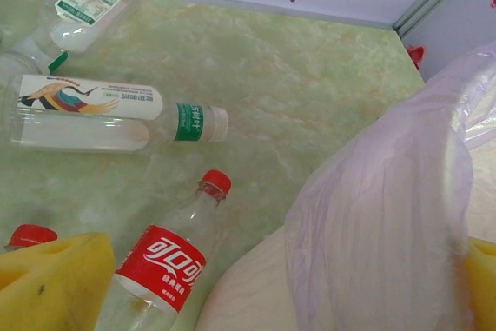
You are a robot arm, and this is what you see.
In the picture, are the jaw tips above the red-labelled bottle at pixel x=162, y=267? yes
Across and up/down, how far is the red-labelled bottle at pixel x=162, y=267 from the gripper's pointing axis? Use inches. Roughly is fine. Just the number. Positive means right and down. [-3, 6]
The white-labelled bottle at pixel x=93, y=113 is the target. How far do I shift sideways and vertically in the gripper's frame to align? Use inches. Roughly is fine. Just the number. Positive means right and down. [-6, 3]
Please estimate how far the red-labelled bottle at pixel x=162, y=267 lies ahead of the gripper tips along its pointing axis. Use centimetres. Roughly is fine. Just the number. 11
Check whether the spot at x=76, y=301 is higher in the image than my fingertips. no
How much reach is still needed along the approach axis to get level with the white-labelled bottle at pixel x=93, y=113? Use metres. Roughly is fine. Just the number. 0.20
